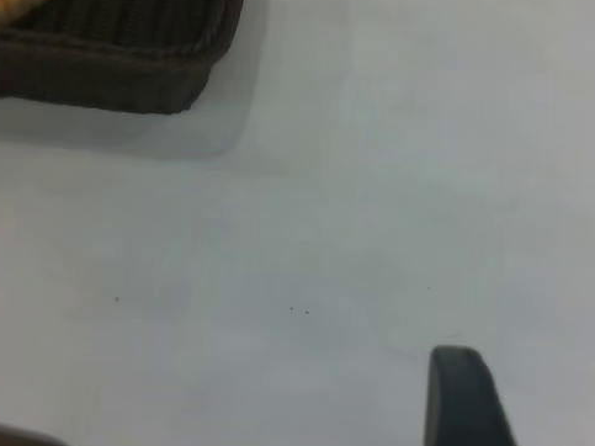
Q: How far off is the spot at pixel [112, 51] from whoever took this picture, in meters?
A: Around 0.449m.
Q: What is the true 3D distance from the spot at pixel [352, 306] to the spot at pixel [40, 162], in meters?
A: Around 0.233m.
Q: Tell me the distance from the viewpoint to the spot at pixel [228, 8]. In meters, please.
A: Around 0.470m.
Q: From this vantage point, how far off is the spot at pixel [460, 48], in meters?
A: Around 0.578m.
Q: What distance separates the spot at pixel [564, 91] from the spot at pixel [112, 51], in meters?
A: Around 0.328m.
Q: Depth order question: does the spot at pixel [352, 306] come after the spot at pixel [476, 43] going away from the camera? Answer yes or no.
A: No.
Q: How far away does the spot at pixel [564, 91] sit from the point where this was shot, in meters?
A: Around 0.560m.
